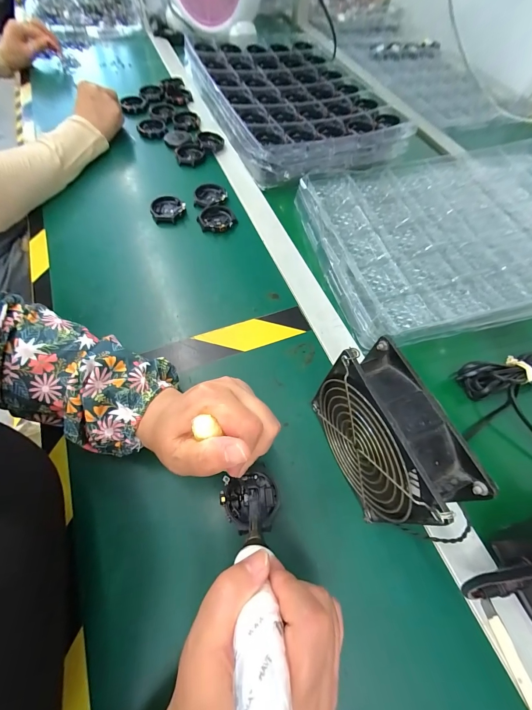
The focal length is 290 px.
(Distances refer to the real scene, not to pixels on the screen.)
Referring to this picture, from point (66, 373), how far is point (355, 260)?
350 mm

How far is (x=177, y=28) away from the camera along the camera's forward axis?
810 millimetres

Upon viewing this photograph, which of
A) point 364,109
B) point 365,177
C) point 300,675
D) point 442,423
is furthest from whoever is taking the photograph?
point 364,109

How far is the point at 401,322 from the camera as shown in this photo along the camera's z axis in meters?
0.332

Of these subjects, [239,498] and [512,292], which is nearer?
[239,498]

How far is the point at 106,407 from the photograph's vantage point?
0.759ft

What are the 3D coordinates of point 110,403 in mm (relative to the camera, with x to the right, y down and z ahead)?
(-122, 38, 231)

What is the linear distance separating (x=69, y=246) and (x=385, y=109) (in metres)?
0.616

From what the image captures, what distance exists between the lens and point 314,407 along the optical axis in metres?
0.305

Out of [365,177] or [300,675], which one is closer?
[300,675]

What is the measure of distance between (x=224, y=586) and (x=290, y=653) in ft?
0.134

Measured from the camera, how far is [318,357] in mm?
345

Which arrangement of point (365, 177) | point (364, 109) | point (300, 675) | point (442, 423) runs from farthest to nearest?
point (364, 109) > point (365, 177) > point (442, 423) > point (300, 675)

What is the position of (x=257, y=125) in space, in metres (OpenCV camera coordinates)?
(-0.015, -0.396, 0.509)

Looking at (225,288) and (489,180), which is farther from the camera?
(489,180)

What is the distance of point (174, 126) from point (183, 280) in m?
0.389

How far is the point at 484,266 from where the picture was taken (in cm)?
39.1

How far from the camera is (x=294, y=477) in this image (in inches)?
11.07

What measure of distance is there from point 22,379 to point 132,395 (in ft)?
0.298

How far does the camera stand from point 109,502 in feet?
0.855

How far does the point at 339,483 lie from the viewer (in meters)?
0.280

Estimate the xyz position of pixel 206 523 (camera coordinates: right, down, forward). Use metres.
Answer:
(-0.052, 0.146, 0.256)

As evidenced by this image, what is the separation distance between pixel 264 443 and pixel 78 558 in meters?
0.191
